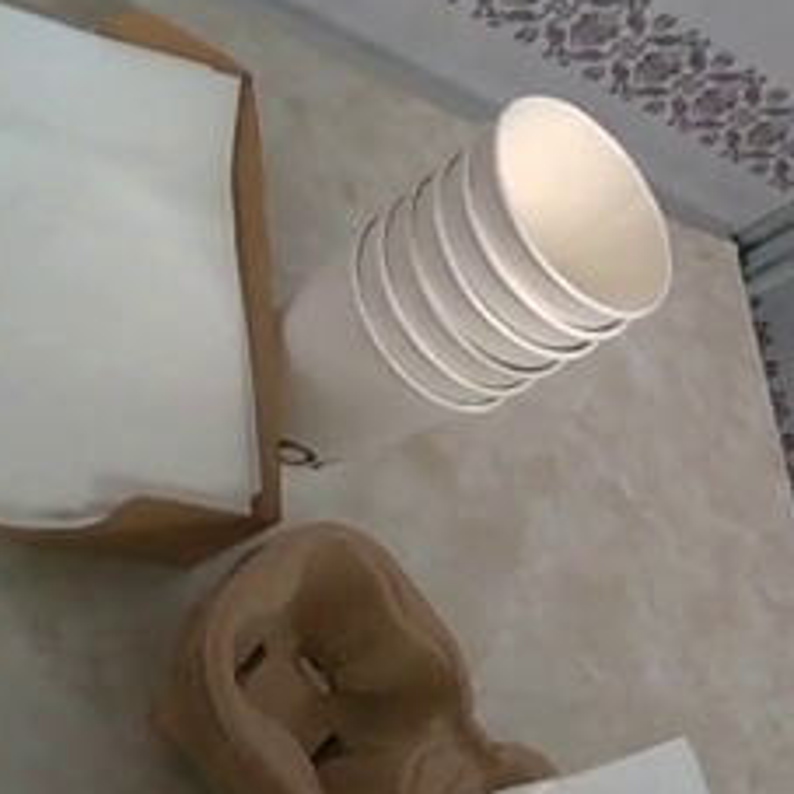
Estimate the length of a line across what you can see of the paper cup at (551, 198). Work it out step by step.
Actual size ≈ 8.7 cm
Edges: (486, 133), (657, 304)
Apparent size = sqrt((657 - 486)^2 + (304 - 133)^2) = 242 px
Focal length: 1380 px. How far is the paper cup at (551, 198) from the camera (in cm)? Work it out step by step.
Depth = focal length * actual size / apparent size = 1380 * 8.7 / 242 = 49.6 cm
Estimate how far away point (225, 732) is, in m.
0.44
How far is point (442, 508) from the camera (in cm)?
66.0
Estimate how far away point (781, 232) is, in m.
1.02
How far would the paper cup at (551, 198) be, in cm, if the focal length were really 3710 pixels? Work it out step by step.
Depth = focal length * actual size / apparent size = 3710 * 8.7 / 242 = 133.4 cm
